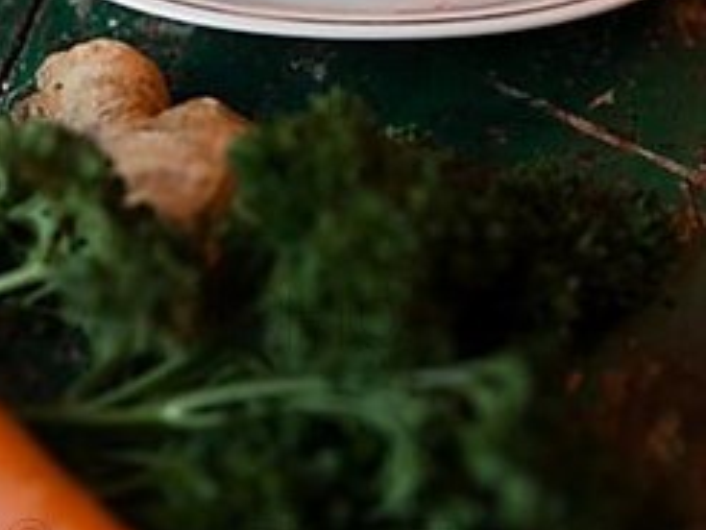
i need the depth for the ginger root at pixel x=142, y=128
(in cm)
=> Approx. 52.7 centimetres.
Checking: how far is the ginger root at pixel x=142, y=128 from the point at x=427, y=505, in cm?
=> Approx. 10.8 centimetres.
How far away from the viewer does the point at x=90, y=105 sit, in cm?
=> Approx. 55.1 centimetres.
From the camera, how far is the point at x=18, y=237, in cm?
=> Approx. 50.7 centimetres.
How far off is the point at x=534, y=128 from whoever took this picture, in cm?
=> Approx. 56.9 centimetres.
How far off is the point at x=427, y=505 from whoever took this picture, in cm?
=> Approx. 45.0 centimetres.
